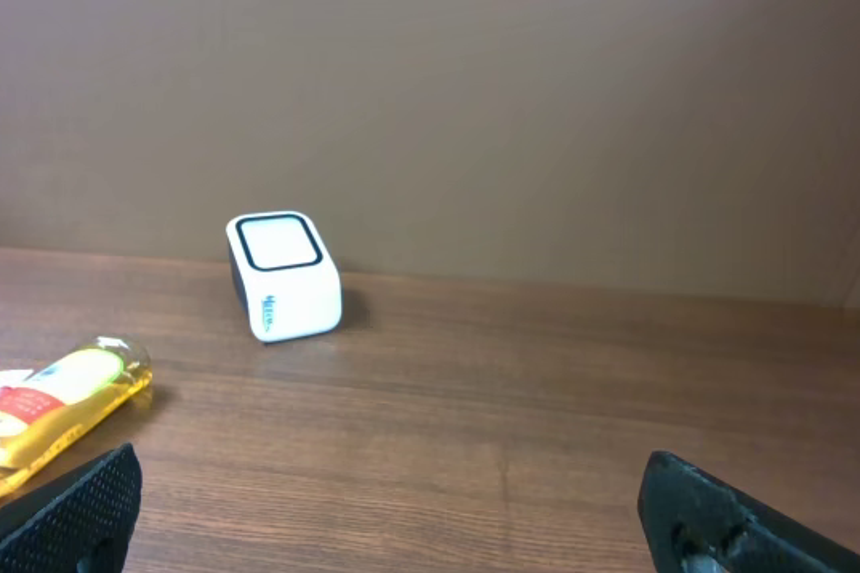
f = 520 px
What is the projected distance from the fingertips to the bottle at (5, 437) along the approach direction?
Options: 6.5 inches | 3.1 inches
6.5 inches
teleop check: sideways distance from claw to the bottle at (5, 437)?
Options: 9.0 inches to the left | 9.0 inches to the right
9.0 inches to the left
